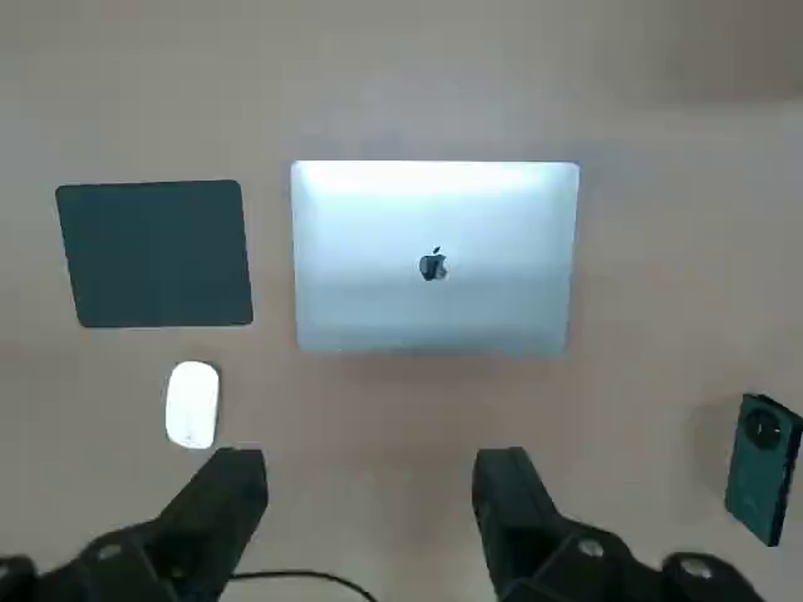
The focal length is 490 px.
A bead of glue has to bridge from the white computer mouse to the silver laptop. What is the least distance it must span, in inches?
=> 3.9 inches
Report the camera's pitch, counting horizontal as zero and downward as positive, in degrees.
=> 78 deg
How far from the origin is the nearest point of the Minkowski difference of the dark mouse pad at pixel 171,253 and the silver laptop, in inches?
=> 2.1 inches
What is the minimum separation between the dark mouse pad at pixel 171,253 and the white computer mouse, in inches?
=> 1.6 inches
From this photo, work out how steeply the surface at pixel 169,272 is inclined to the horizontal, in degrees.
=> 0 deg
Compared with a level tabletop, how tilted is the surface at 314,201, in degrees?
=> 2 deg
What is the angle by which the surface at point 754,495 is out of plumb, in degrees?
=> 7 deg
